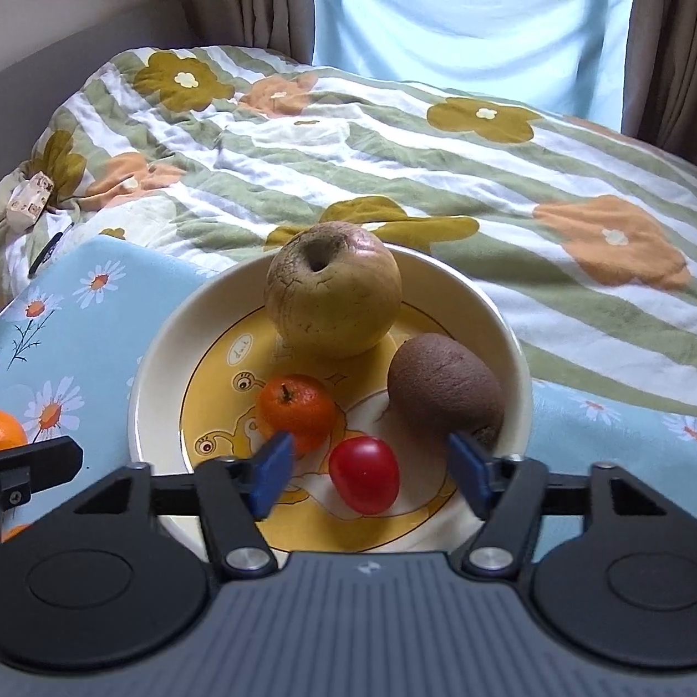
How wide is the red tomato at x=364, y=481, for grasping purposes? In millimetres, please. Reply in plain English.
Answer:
The real width of the red tomato at x=364, y=481 is roughly 32mm.
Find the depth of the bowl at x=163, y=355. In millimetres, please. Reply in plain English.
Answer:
The bowl at x=163, y=355 lies at roughly 209mm from the camera.
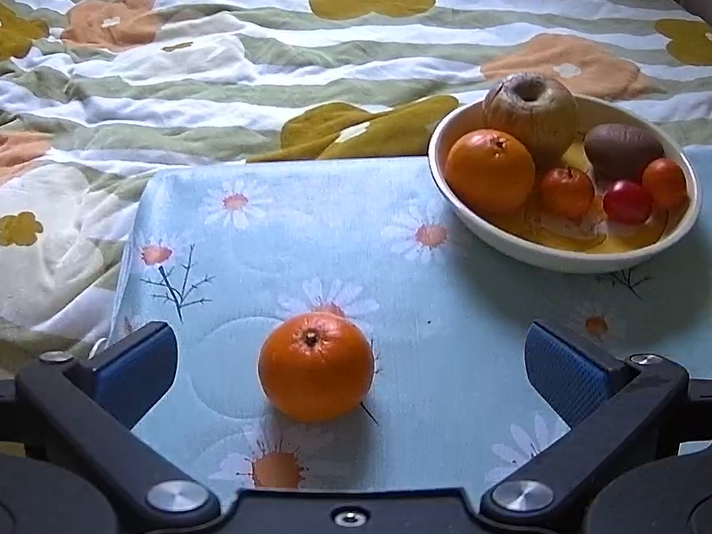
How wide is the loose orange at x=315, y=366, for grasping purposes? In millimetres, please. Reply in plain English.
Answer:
The real width of the loose orange at x=315, y=366 is roughly 57mm.
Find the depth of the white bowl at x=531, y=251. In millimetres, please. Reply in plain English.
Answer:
The white bowl at x=531, y=251 lies at roughly 326mm from the camera.
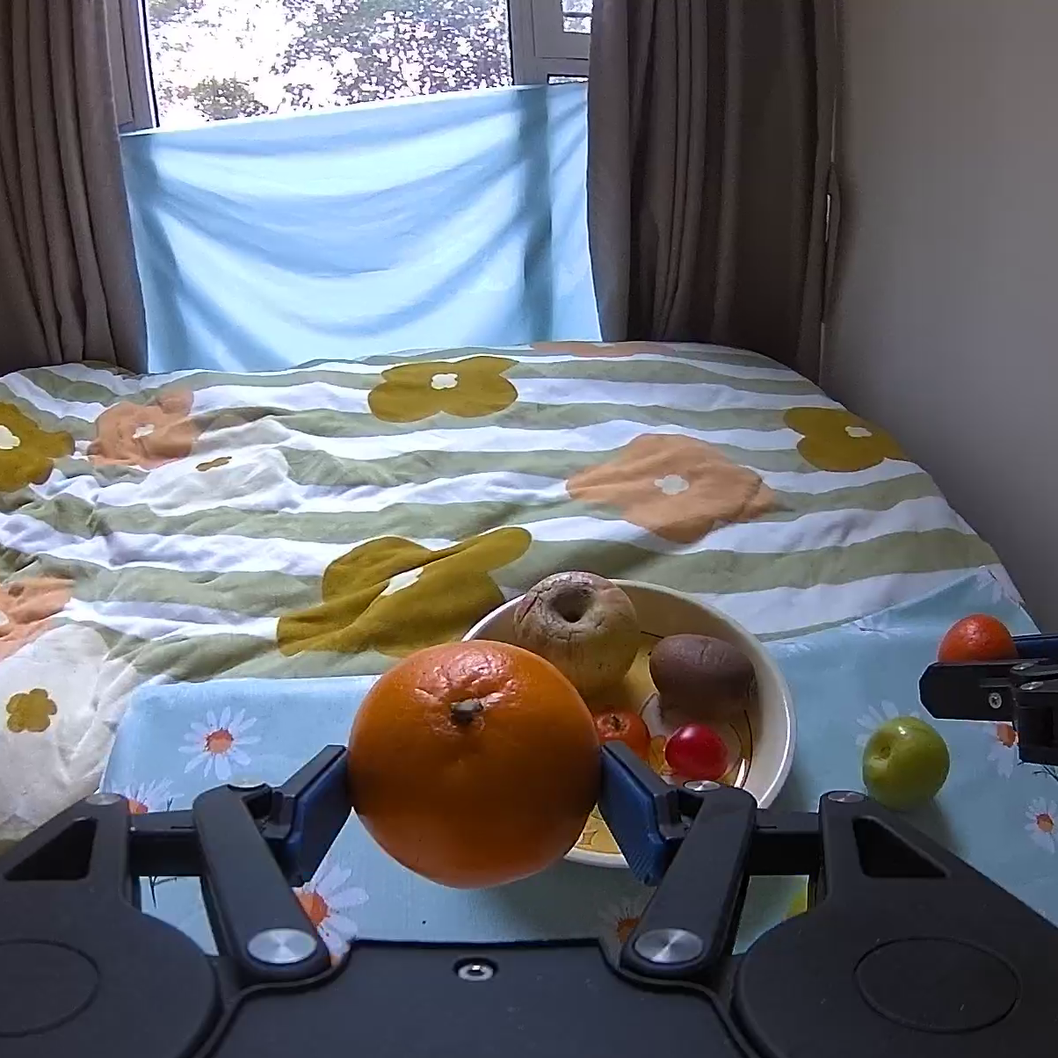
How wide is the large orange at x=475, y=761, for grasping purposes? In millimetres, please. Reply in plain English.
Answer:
The real width of the large orange at x=475, y=761 is roughly 53mm.
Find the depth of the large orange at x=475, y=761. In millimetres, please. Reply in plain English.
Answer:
The large orange at x=475, y=761 lies at roughly 125mm from the camera.
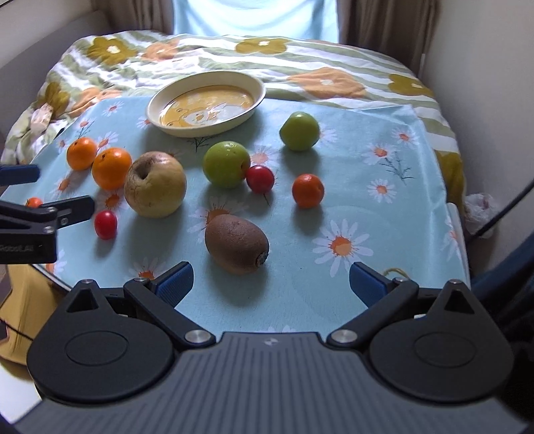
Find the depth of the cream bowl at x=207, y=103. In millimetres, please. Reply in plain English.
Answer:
The cream bowl at x=207, y=103 lies at roughly 394mm from the camera.
